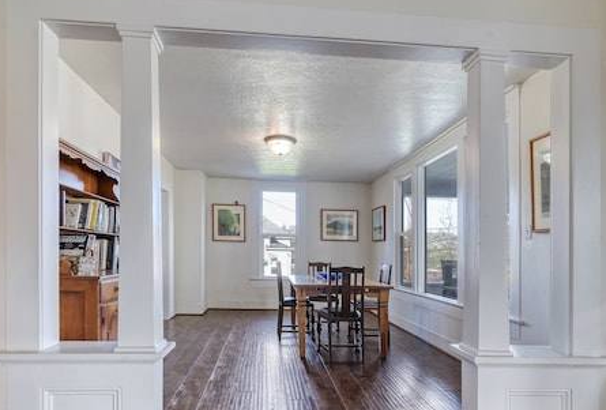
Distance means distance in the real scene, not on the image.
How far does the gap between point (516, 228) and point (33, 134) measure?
336cm

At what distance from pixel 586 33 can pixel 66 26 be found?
251 cm

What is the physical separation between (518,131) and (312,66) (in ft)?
5.93

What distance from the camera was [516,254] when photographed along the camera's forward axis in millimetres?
3218

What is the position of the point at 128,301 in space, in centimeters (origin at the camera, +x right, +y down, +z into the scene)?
(-79, 44, 176)

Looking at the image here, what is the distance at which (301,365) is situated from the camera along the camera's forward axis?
371 centimetres

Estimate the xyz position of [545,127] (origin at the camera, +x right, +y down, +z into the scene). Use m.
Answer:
(1.81, -0.57, 2.98)

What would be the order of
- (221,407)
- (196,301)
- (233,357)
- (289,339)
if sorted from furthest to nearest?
(196,301) → (289,339) → (233,357) → (221,407)

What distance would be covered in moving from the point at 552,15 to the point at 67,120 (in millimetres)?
3137

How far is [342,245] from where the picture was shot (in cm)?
760

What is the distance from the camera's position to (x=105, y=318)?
9.34ft

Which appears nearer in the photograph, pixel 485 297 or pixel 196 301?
pixel 485 297

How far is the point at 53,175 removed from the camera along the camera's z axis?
1.89 m

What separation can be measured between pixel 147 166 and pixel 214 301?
18.9 ft

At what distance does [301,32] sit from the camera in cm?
192

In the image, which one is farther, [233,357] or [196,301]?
[196,301]

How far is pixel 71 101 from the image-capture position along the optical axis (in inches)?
120

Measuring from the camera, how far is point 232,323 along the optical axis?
5.85 meters

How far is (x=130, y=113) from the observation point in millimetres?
1854

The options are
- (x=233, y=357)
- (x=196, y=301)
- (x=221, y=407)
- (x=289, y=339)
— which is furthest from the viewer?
(x=196, y=301)

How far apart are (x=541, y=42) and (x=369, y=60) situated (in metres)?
1.09

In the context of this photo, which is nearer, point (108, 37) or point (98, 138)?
point (108, 37)

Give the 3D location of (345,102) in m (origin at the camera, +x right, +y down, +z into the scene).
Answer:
(0.38, -0.90, 3.60)
